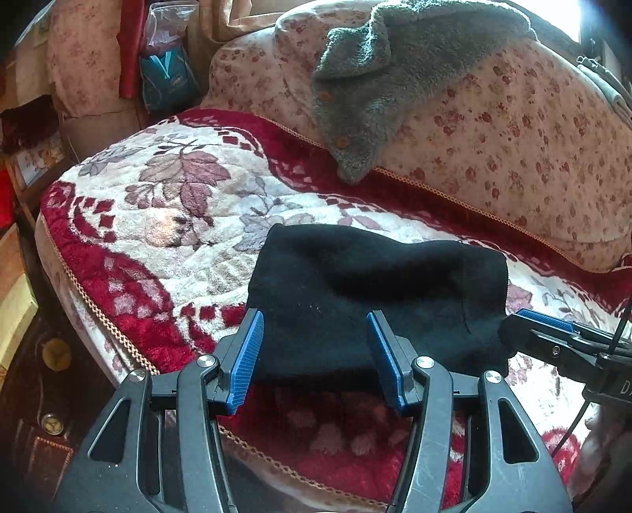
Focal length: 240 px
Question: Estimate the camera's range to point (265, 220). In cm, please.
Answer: 37.7

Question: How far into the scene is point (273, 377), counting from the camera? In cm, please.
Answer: 13.6

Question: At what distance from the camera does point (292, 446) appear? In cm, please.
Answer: 15.0

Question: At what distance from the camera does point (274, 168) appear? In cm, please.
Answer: 45.6

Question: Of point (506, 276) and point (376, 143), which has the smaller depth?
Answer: point (506, 276)

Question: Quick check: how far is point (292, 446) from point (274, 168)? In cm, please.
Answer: 45.3

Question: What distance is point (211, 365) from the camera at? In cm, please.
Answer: 7.3

